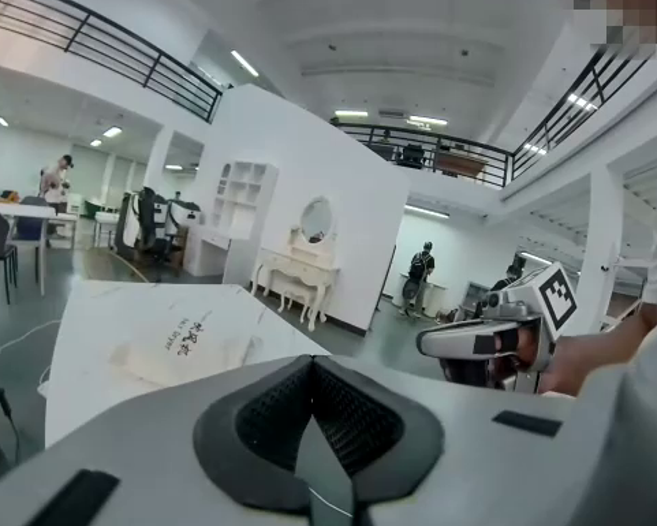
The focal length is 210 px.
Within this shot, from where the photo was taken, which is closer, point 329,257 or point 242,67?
point 329,257

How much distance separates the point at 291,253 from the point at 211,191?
2216 millimetres

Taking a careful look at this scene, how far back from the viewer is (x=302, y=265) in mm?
2402

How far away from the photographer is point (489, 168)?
3.74 metres

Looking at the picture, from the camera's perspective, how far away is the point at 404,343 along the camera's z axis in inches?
110.78

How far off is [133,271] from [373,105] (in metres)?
8.52

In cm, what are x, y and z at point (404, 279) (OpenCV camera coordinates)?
(184.0, 39.9, 485.4)

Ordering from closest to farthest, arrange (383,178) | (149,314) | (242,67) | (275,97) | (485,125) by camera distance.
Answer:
(149,314), (383,178), (275,97), (242,67), (485,125)

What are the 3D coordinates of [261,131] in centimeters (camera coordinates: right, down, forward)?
(-113.1, -228.4, 308.0)

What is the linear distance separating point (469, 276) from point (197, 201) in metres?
6.39

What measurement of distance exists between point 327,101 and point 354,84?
1621mm

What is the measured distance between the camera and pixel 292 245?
9.313 ft

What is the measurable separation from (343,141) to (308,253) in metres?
1.67

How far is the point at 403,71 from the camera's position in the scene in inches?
175.51

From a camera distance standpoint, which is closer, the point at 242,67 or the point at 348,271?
the point at 348,271

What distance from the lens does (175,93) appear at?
8.729ft

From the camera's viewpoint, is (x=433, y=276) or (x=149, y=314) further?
(x=433, y=276)

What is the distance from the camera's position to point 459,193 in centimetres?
357.1

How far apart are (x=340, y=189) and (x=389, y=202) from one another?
683 mm

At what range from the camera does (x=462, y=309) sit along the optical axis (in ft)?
15.13

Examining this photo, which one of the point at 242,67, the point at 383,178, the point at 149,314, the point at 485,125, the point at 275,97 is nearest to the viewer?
the point at 149,314

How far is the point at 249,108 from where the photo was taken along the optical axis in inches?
124.41

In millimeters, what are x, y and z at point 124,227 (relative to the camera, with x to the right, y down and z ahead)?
(-3135, -530, 2313)
